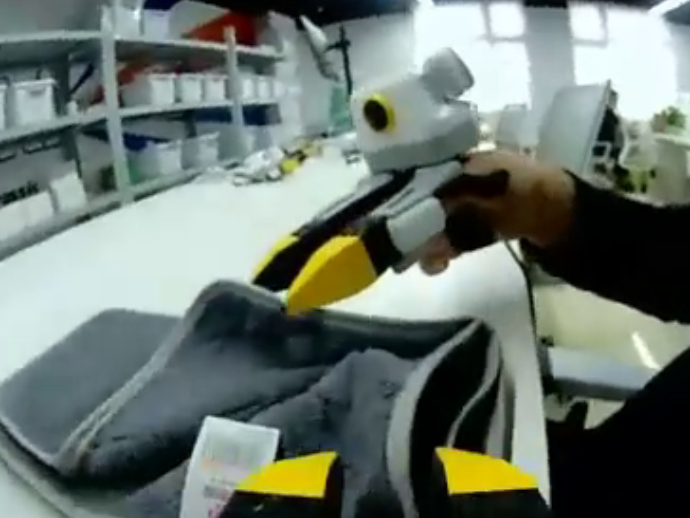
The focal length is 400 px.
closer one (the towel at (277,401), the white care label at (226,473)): the white care label
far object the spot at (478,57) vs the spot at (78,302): the spot at (478,57)
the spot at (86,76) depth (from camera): 244.0 cm
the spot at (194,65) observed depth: 356.3 cm
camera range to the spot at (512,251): 41.0 cm
